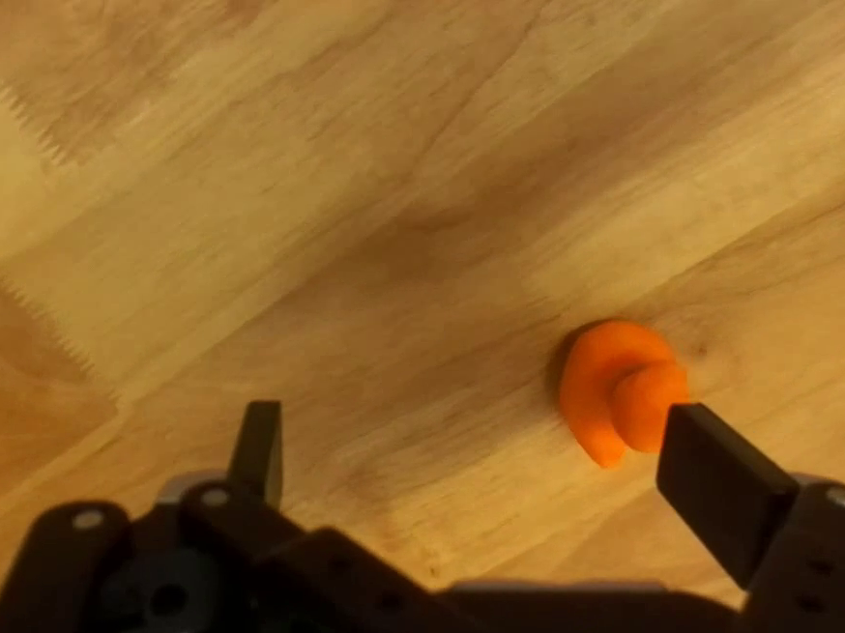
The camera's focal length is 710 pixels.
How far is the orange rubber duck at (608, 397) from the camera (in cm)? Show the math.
Actual size: about 4.4 cm
Edge pixels: (566, 422), (676, 359)
Size in pixels = sqrt((676 - 566)^2 + (422 - 359)^2) = 127 px
Depth = focal length * actual size / size in pixels = 710 * 4.4 / 127 = 24.6 cm
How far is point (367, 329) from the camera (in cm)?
26.6
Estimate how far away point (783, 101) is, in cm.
22.8
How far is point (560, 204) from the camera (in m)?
0.244
